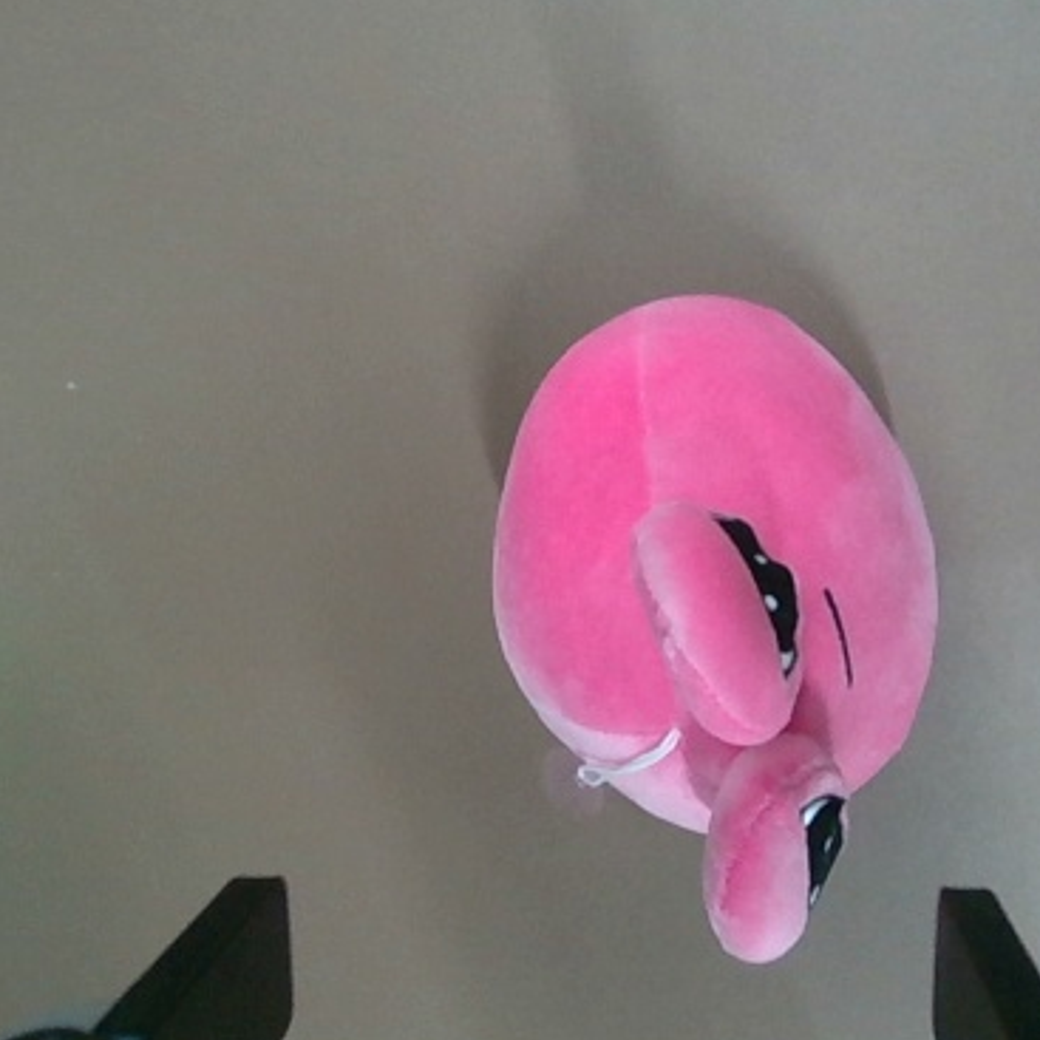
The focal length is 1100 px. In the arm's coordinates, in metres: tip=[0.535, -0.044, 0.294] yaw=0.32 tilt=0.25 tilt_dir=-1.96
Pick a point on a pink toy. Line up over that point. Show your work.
Pink toy: pixel (715, 590)
Where the gripper would land: (706, 689)
Gap right in the image ≈ 0.001 m
Gap up in the image ≈ 0.020 m
Image right, in the arm's axes = (cos(yaw), sin(yaw)) = (cos(0.32), sin(0.32)) = (0.949, 0.315)
Image up, in the arm's axes = (-sin(yaw), cos(yaw)) = (-0.315, 0.949)
Move = gap right × image right + gap up × image up = 0.001 × (0.949, 0.315) + 0.020 × (-0.315, 0.949) = (-0.005, 0.019) m
New position = tip + move = (0.535, -0.044) + (-0.005, 0.019) = (0.530, -0.025) m
Distance to move = √((-0.005)² + 0.019²) = 0.01965 m
Lined up before moving (within 0.02 m)? 0.01965 < 0.02, so yes
